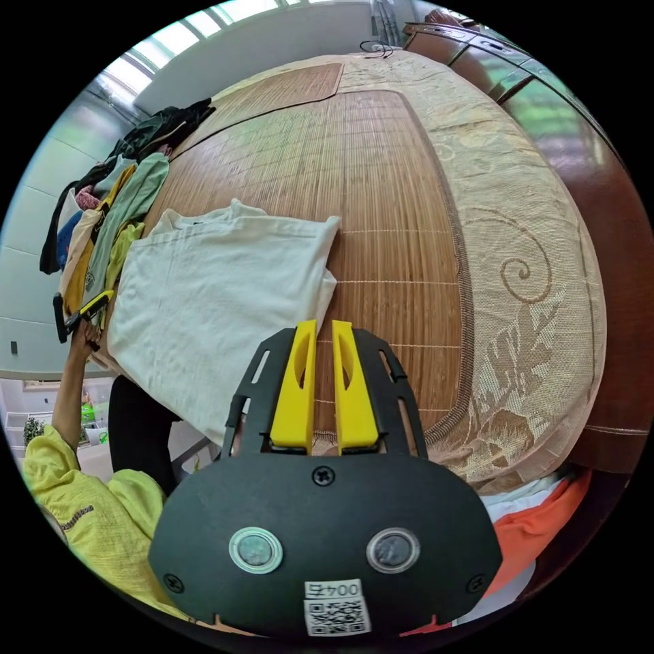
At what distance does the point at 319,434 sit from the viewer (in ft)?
0.66

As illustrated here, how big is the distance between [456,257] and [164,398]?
1.645 ft

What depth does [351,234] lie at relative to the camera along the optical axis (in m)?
0.22

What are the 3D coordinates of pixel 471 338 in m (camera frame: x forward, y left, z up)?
(0.166, -0.154, -0.009)

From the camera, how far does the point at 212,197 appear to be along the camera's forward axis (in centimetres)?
28.8

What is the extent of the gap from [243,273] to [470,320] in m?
0.28

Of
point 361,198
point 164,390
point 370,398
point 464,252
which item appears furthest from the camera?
point 164,390

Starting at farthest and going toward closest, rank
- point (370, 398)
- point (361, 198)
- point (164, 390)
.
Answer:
point (164, 390) → point (361, 198) → point (370, 398)

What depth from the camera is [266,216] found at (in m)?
0.23

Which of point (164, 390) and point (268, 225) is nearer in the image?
point (268, 225)

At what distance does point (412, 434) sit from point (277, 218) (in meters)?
0.27

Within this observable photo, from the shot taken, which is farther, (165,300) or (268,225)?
(165,300)

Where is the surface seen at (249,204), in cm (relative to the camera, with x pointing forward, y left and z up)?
(26.3, 12.7, 21.1)

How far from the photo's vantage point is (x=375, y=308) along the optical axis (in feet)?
0.66

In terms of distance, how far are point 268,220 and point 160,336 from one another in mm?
285

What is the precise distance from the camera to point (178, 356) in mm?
258

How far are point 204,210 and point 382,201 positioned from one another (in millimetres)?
331

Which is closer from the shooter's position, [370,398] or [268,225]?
[370,398]

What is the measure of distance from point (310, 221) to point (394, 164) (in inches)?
6.40

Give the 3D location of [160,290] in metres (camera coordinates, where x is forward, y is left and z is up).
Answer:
(0.288, 0.329, 0.080)

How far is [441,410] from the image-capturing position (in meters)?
0.17

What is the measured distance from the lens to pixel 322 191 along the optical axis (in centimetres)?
23.4

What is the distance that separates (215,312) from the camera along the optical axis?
240 mm
